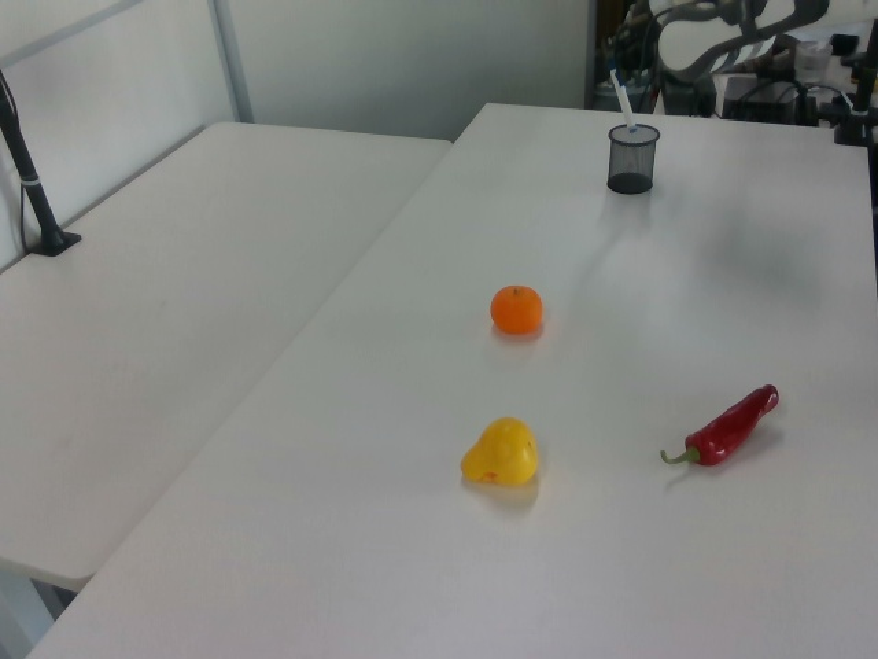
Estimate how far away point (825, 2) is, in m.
0.989
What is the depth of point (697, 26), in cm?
111.6
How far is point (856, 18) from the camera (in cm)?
100.3
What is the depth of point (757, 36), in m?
1.061
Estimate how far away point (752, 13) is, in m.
1.052
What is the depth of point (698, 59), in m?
1.135
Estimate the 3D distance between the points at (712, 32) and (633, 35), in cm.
25.7
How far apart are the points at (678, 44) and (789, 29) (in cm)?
15.1
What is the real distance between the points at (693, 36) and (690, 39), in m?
0.005
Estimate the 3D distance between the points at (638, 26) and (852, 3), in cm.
39.0
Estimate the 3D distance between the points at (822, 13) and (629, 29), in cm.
38.7
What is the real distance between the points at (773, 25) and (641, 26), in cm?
30.9
